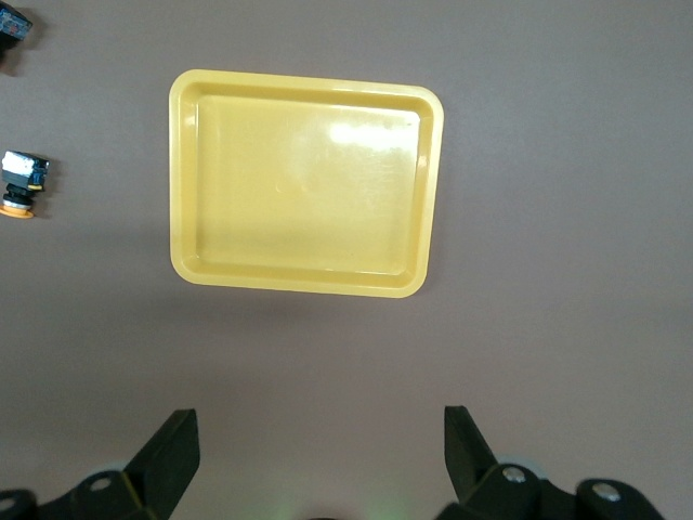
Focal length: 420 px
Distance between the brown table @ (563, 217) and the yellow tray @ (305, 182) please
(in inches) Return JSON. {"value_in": 13.4}
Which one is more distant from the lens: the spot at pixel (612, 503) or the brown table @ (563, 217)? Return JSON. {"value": "brown table @ (563, 217)"}
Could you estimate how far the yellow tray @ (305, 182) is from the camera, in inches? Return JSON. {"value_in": 21.4}
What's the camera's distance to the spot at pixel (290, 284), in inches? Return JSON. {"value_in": 21.5}
